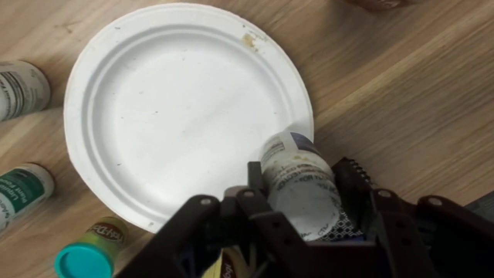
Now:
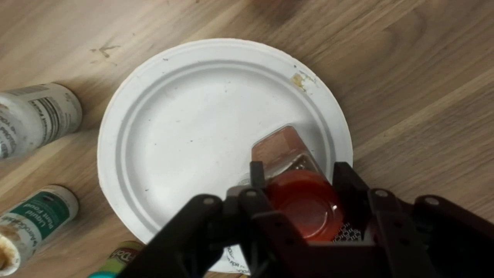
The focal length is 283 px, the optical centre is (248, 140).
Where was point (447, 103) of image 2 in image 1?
[404, 67]
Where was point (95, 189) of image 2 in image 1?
[69, 165]
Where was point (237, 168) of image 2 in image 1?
[205, 137]
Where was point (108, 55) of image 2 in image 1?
[70, 31]
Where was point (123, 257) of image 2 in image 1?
[99, 230]
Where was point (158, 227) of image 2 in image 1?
[134, 201]
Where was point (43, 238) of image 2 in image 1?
[16, 211]
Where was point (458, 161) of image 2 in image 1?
[419, 125]
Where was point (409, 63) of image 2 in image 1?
[364, 28]
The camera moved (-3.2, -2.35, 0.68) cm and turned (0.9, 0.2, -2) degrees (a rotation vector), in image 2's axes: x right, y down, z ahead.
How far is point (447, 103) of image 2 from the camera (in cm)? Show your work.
In image 1: (404, 67)
Lens distortion: small
Corrected for the turn = (404, 67) rotated by (-0.9, -0.2, 2) degrees = (404, 77)
Disparity in x = 404 - 447 = -43 px
Pixels from centre = 404 - 248 = 156 px
Depth = (focal length × move right - pixels from centre × move ahead) / disparity = (283 × (-3.2) - 156 × 0.68) / (-43) = (-905.6 - 106.08) / (-43) = -1011.68 / (-43) = 23.5 cm
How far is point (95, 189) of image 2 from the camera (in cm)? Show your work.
In image 1: (69, 165)
Lens distortion: small
Corrected for the turn = (69, 165) rotated by (-0.9, -0.2, 2) degrees = (67, 163)
Disparity in x = 67 - 95 = -28 px
Pixels from centre = 67 - 248 = -181 px
Depth = (focal length × move right - pixels from centre × move ahead) / disparity = (283 × (-3.2) - (-181) × 0.68) / (-28) = (-905.6 - (-123.08)) / (-28) = -782.52 / (-28) = 27.9 cm
